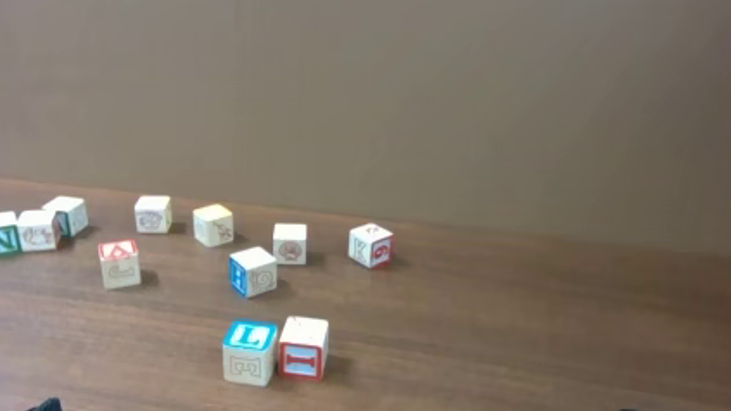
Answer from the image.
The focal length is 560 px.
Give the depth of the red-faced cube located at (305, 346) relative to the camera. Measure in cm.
37.1cm
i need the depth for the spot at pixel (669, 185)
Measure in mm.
588mm
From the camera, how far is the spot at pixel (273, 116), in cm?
60.8cm
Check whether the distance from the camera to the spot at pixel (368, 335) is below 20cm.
no
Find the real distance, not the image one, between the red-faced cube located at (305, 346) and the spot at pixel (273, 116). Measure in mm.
310mm
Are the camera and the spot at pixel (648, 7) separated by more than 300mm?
yes
